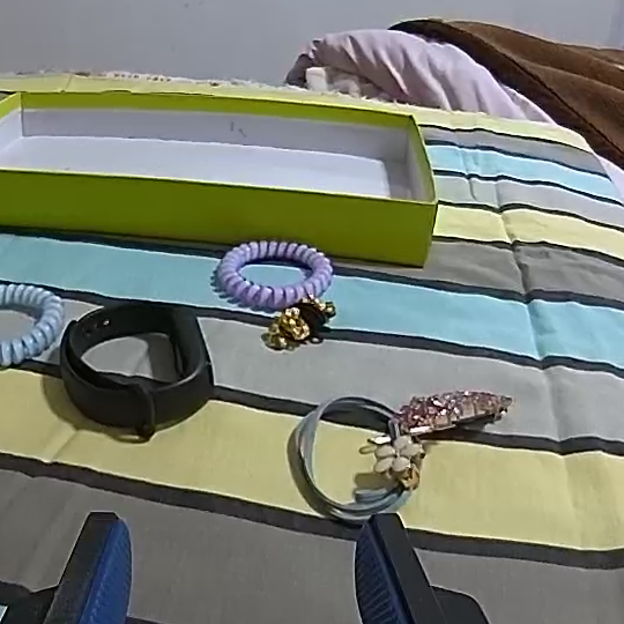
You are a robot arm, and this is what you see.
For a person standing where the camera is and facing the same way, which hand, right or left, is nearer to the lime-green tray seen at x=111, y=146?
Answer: left
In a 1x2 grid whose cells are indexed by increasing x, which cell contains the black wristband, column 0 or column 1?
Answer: column 0
